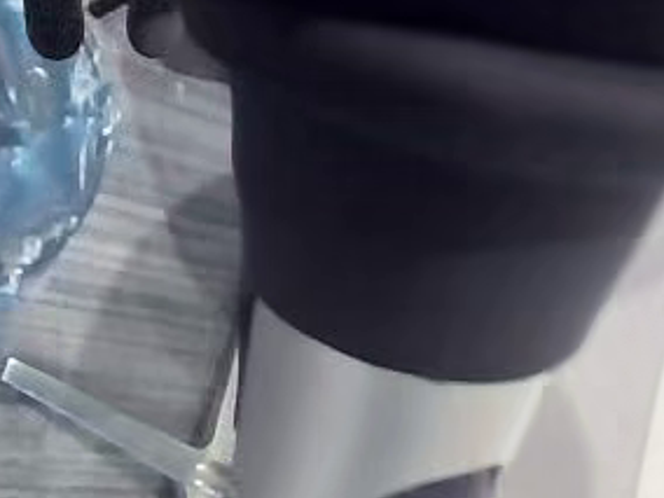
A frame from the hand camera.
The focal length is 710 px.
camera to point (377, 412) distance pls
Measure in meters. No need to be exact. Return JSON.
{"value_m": 0.07}

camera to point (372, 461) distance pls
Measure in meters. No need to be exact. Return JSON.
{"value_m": 0.08}

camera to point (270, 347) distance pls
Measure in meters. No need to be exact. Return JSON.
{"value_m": 0.08}

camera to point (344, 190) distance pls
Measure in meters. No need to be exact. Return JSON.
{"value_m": 0.06}

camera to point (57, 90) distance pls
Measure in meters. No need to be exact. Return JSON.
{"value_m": 0.42}

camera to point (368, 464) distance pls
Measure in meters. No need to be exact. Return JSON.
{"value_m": 0.08}

